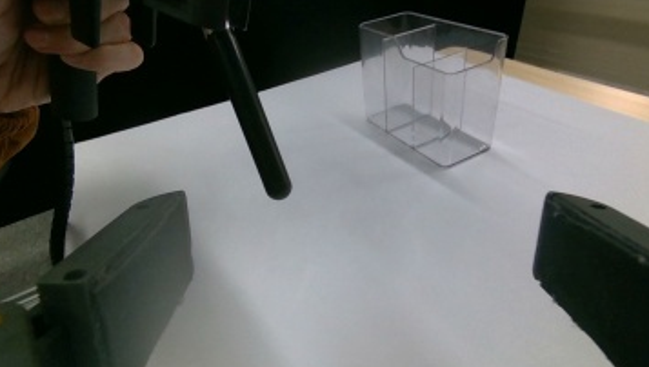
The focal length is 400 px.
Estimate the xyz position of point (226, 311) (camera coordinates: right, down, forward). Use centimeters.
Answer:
(-6.1, 7.9, 24.4)

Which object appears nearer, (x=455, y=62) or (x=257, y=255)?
(x=257, y=255)

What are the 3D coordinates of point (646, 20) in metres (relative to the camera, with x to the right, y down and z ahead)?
(0.998, -0.505, 1.205)

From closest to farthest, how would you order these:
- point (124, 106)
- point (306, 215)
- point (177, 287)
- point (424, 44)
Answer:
point (177, 287), point (306, 215), point (424, 44), point (124, 106)

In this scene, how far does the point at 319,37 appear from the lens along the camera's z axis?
91.3 cm

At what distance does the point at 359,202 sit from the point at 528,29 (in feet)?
5.164

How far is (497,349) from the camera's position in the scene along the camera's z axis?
201 millimetres

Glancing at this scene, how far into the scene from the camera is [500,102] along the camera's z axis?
421 millimetres

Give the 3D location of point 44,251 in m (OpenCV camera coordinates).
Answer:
(-1.007, 0.246, 1.415)

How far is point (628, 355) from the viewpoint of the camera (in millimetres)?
69

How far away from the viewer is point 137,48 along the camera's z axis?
0.735 ft

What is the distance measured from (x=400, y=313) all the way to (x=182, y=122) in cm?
37.2

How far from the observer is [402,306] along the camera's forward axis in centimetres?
23.1

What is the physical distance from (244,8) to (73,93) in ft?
0.431

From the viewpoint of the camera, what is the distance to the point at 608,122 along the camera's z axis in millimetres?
363

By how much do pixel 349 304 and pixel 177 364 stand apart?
0.336 feet

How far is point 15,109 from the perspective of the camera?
0.242 metres

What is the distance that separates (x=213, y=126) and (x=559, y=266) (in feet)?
1.413

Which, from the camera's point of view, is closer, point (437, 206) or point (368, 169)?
point (437, 206)

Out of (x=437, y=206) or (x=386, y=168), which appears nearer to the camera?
(x=437, y=206)

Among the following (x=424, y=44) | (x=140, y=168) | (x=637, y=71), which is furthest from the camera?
(x=637, y=71)

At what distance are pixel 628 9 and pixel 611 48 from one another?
123 mm

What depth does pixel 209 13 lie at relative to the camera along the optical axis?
5.86 inches
